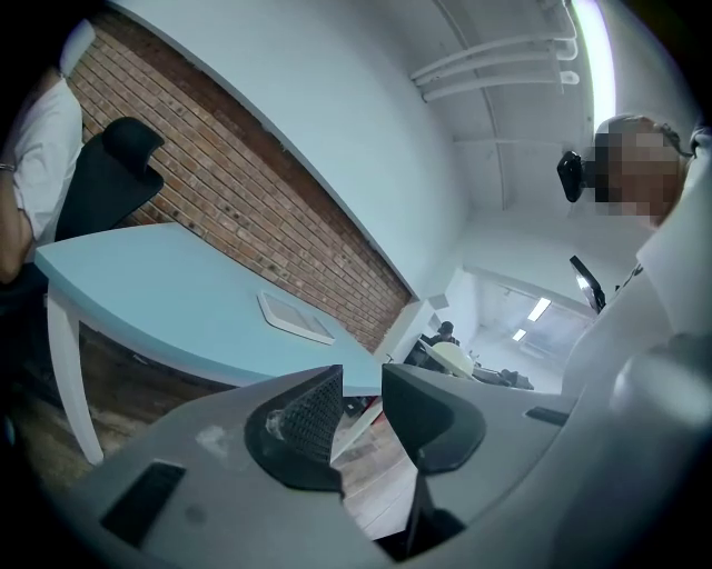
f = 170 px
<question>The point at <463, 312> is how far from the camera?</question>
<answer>3.53 m</answer>
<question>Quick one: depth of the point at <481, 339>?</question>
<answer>5.13 m</answer>
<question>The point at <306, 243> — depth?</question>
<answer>1.07 m</answer>
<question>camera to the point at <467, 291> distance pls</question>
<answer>3.25 m</answer>
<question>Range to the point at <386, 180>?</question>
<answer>1.12 m</answer>
